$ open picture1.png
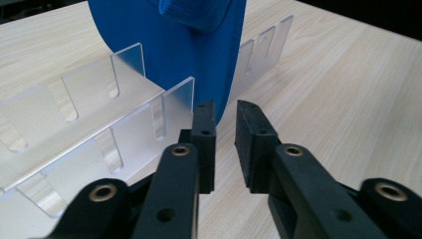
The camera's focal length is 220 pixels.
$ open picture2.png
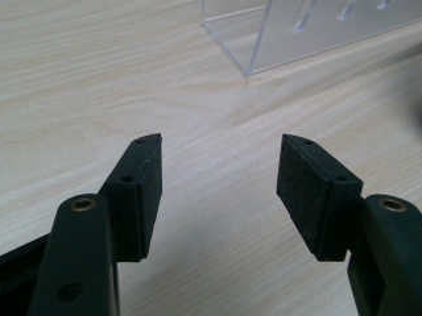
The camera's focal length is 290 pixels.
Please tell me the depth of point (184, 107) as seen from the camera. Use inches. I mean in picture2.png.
6.9
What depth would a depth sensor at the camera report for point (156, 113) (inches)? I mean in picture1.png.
6.0
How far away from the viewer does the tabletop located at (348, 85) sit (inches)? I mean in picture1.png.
10.5
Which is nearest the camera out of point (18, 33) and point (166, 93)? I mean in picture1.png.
point (166, 93)
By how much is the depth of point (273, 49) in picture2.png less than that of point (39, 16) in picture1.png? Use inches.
6.0
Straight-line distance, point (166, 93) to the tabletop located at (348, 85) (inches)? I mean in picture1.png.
9.3
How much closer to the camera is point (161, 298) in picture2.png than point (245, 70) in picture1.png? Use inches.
4.1
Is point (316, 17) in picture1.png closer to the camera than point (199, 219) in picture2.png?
No
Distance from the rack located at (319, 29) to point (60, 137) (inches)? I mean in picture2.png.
7.0
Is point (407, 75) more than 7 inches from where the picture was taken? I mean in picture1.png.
Yes
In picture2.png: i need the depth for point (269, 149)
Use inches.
6.5
